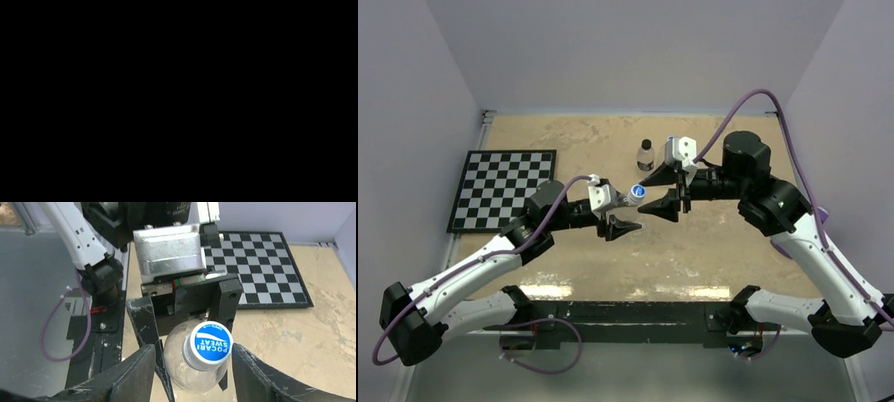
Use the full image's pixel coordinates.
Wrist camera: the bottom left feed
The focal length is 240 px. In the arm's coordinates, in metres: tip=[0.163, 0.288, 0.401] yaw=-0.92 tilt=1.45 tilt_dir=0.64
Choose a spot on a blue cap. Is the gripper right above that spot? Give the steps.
Blue cap: pixel (208, 345)
Where the gripper would land: (192, 348)
Gap right in the picture ≈ 0.010 m
Gap up in the picture ≈ 0.001 m
Picture right, in the arm's axes = (cos(yaw), sin(yaw)) = (cos(-0.92), sin(-0.92)) = (0.606, -0.796)
Picture up, in the arm's axes = (-sin(yaw), cos(yaw)) = (0.796, 0.606)
Move = gap right × picture right + gap up × picture up = 0.010 × (0.606, -0.796) + 0.001 × (0.796, 0.606) = (0.007, -0.007) m
Goal = tip + move = (0.163, 0.288) + (0.007, -0.007) = (0.170, 0.281) m
Distance to move = √(0.007² + (-0.007)²) = 0.010 m
Lined up (within 0.02 m)? 0.010 < 0.02, so yes
